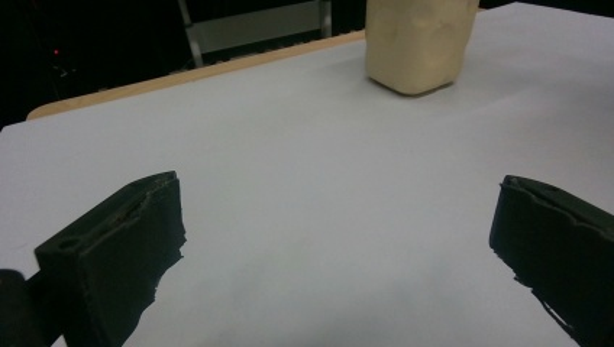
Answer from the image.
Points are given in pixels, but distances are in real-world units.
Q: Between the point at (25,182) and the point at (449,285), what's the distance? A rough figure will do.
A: 32 centimetres.
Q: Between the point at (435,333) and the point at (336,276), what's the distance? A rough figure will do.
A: 5 centimetres.
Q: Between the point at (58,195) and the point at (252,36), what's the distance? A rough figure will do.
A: 164 centimetres.
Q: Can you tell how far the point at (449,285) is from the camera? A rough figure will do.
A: 16 centimetres.
